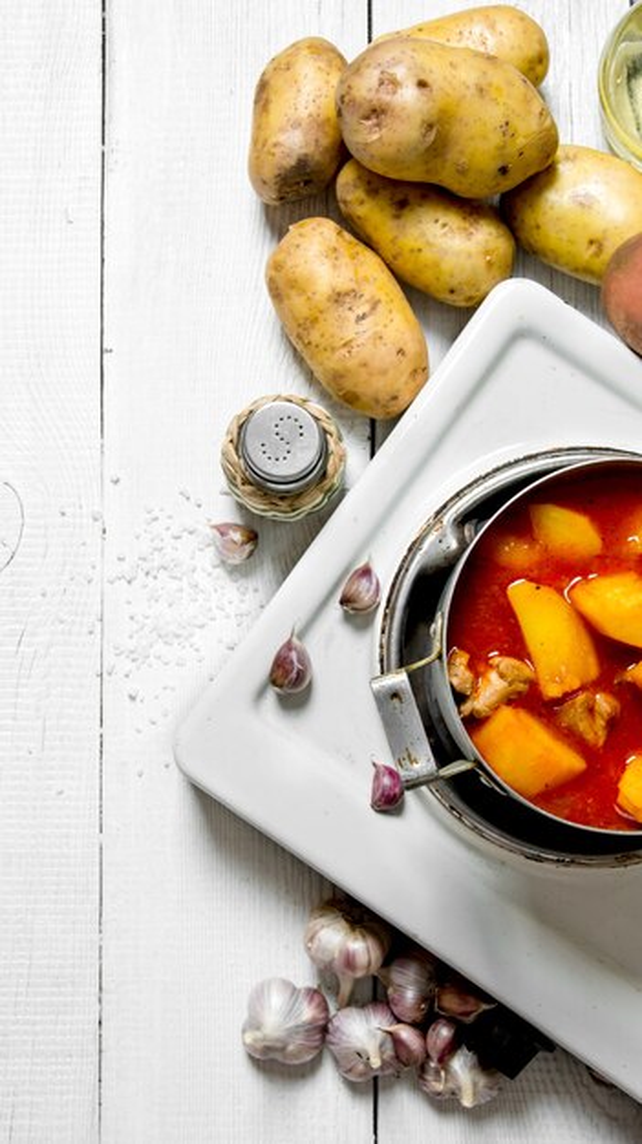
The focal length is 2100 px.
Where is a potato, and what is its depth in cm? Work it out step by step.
Pixel: (443, 117)
Opposite edges: (337, 88), (555, 147)
Size in the image = √((555 − 337)² + (147 − 88)²) = 226 px
Real size ≈ 10.6 cm
Distance from the camera = focal length × real size / size in the image = 2100 × 10.6 / 226 = 98.5 cm
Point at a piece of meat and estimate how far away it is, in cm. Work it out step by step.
Pixel: (498, 686)
Opposite edges: (461, 715), (527, 664)
Size in the image = √((527 − 461)² + (715 − 664)²) = 83 px
Real size ≈ 3.5 cm
Distance from the camera = focal length × real size / size in the image = 2100 × 3.5 / 83 = 88.6 cm
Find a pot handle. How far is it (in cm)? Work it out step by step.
Pixel: (410, 730)
Opposite edges: (390, 671), (430, 784)
Size in the image = √((430 − 390)² + (784 − 671)²) = 120 px
Real size ≈ 5.0 cm
Distance from the camera = focal length × real size / size in the image = 2100 × 5.0 / 120 = 87.5 cm
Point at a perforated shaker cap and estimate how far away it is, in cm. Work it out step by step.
Pixel: (282, 446)
Opposite edges: (267, 404), (299, 492)
Size in the image = √((299 − 267)² + (492 − 404)²) = 94 px
Real size ≈ 4.5 cm
Distance from the camera = focal length × real size / size in the image = 2100 × 4.5 / 94 = 100.5 cm
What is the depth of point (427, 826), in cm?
99.7
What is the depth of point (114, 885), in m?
1.069
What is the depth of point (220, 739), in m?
1.004
